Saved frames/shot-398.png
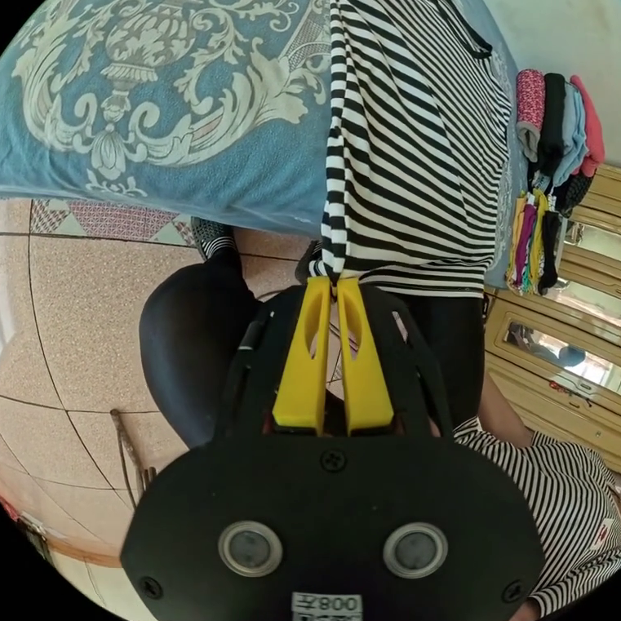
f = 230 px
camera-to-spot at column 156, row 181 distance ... 12.2 cm
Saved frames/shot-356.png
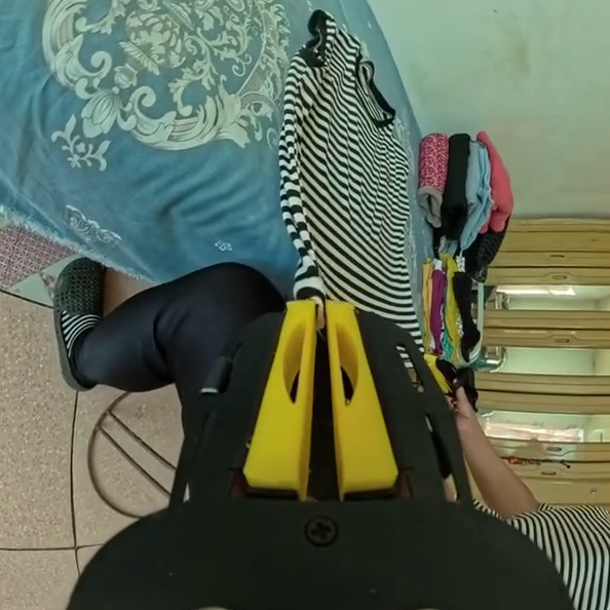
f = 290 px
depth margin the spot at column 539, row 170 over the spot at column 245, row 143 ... 82.8 cm
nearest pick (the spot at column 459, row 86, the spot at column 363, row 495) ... The spot at column 363, row 495
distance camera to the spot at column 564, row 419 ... 106.4 cm
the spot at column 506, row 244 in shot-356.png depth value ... 144.4 cm
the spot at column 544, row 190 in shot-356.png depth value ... 118.9 cm
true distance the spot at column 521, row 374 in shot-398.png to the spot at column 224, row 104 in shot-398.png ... 177.6 cm
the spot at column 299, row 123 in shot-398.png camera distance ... 13.3 cm
